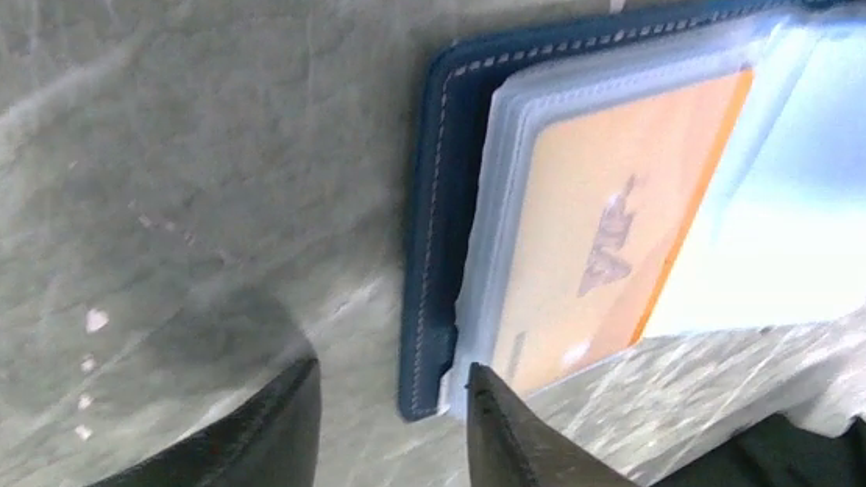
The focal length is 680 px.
Determine how far the end effector tips are from the orange-gold credit card near (626, 159). Use mm.

66

Side of the dark blue wallet near (478, 61) with respect to the end effector: left or right?

right

Teleop check — nudging the hand 30 mm forward, would it still be short of the dark blue wallet near (478, 61)? Answer yes or no.

No

